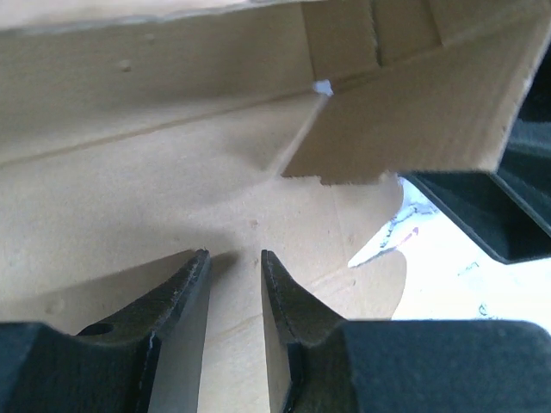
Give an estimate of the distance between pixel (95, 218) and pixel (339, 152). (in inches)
3.6
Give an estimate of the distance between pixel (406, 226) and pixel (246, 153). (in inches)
4.4
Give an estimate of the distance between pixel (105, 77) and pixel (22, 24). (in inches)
1.1
